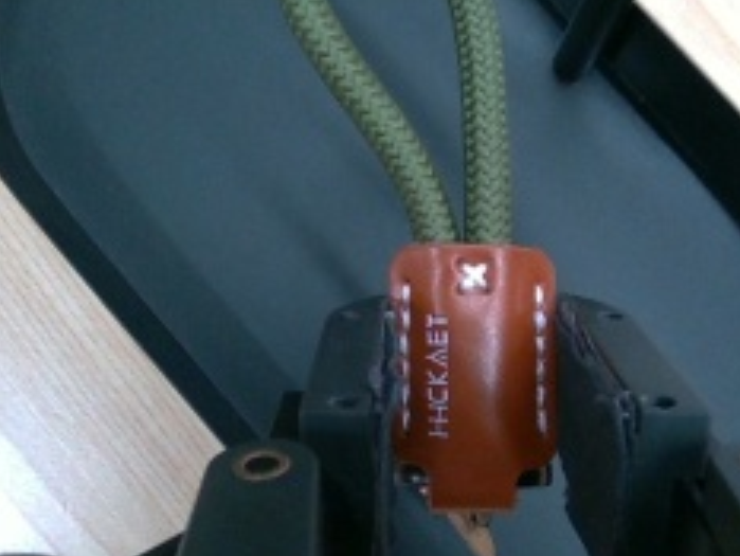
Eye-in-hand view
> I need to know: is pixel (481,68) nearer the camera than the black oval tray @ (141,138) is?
Yes.
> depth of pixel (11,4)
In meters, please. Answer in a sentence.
From where the picture was taken, pixel (11,4) is about 0.219 meters away.
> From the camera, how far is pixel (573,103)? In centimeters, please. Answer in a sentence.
From the viewpoint of this photo, pixel (573,103) is 20.6 centimeters away.
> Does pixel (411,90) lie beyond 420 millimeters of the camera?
No.
